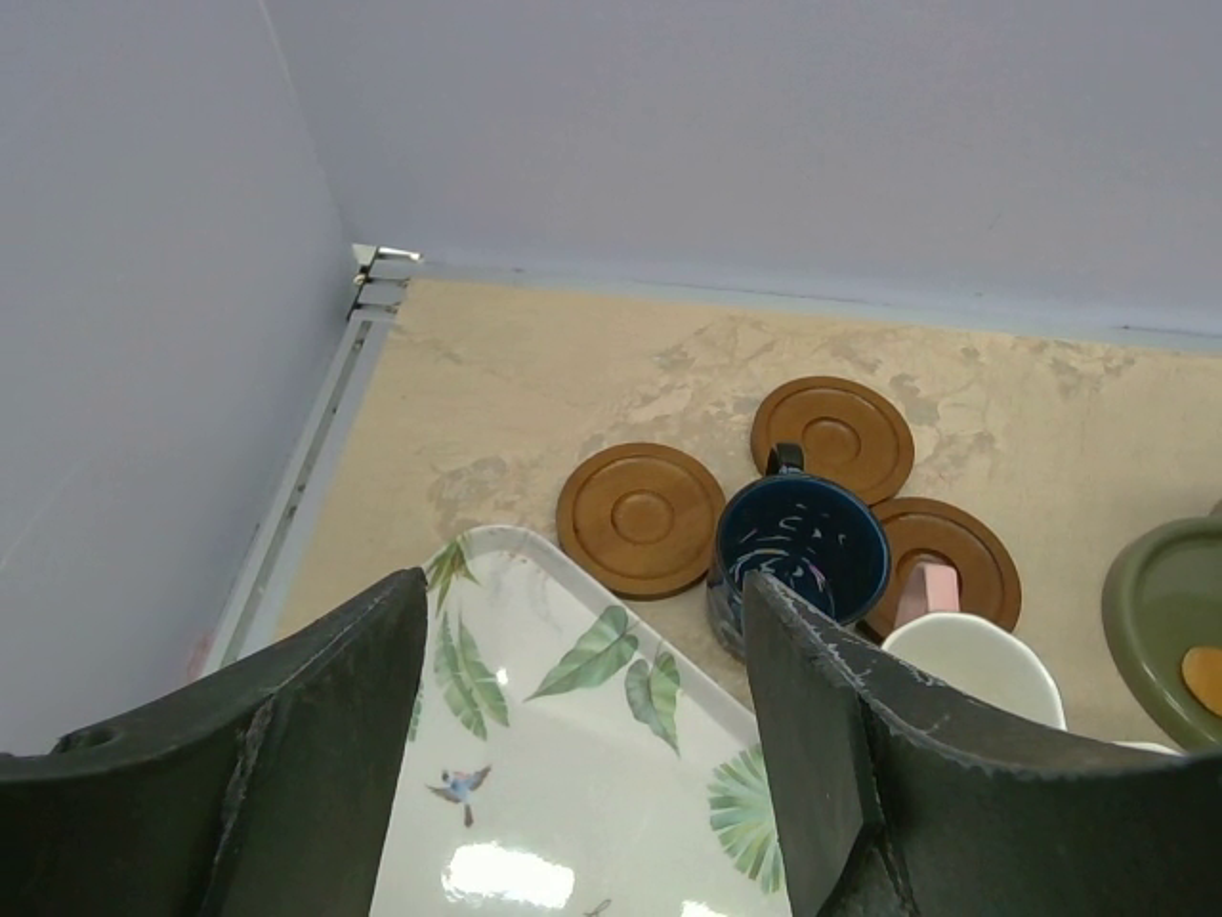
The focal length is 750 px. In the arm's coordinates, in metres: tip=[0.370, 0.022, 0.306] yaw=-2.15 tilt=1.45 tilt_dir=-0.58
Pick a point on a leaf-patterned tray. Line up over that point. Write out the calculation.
Leaf-patterned tray: pixel (583, 774)
Spot straight below the gripper: (606, 826)
Error right in the picture ≈ -0.013 m
Error up in the picture ≈ 0.025 m
Picture right, in the arm's axes = (cos(yaw), sin(yaw)) = (cos(-2.15), sin(-2.15)) = (-0.547, -0.837)
Picture up, in the arm's axes = (-sin(yaw), cos(yaw)) = (0.837, -0.547)
Move = error right × picture right + error up × picture up = -0.013 × (-0.547, -0.837) + 0.025 × (0.837, -0.547) = (0.028, -0.003) m
Goal = tip + move = (0.370, 0.022) + (0.028, -0.003) = (0.398, 0.019) m
Distance to move = √(0.028² + (-0.003)²) = 0.028 m
Lined up already (within 0.02 m)? 0.028 ≥ 0.02, so no
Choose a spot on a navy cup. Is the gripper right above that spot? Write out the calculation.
Navy cup: pixel (795, 526)
Spot straight below the gripper: (606, 826)
Error right in the picture ≈ 0.106 m
Error up in the picture ≈ 0.146 m
Picture right, in the arm's axes = (cos(yaw), sin(yaw)) = (cos(-2.15), sin(-2.15)) = (-0.547, -0.837)
Picture up, in the arm's axes = (-sin(yaw), cos(yaw)) = (0.837, -0.547)
Move = error right × picture right + error up × picture up = 0.106 × (-0.547, -0.837) + 0.146 × (0.837, -0.547) = (0.064, -0.169) m
Goal = tip + move = (0.370, 0.022) + (0.064, -0.169) = (0.434, -0.147) m
Distance to move = √(0.064² + (-0.169)²) = 0.181 m
Lined up (within 0.02 m)? 0.181 ≥ 0.02, so no
